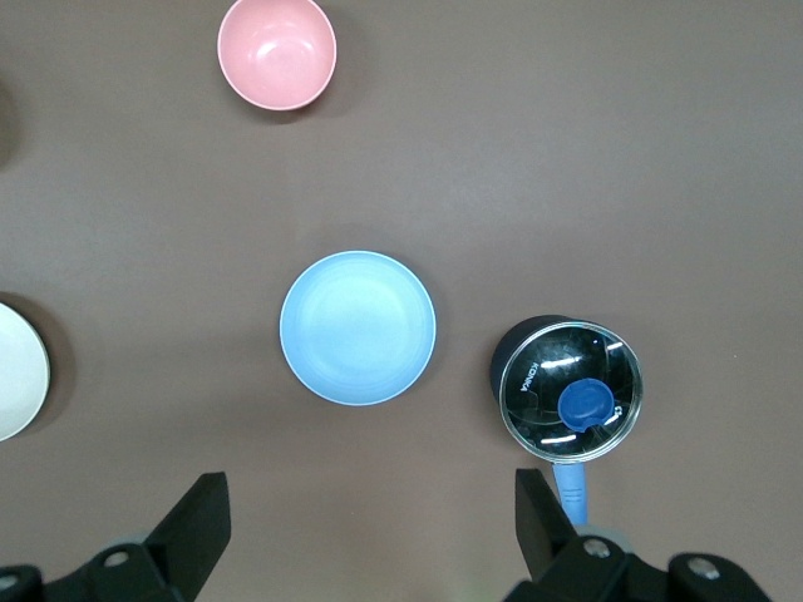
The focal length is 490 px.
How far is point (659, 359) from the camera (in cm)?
65.6
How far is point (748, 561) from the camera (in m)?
0.691
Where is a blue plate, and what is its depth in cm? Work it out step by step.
Position in the image: (358, 312)
Edge pixels: (280, 328), (436, 328)
Apparent size = 436 − 280 = 156 px
Physical size ≈ 20.0 cm
Depth = focal length × physical size ÷ apparent size = 490 × 20.0 ÷ 156 = 62.8 cm
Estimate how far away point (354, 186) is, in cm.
62.6
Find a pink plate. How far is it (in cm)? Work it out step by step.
Position in the image: (277, 47)
Edge pixels: (218, 55), (335, 55)
Apparent size = 335 − 218 = 117 px
Physical size ≈ 13.6 cm
Depth = focal length × physical size ÷ apparent size = 490 × 13.6 ÷ 117 = 57.0 cm
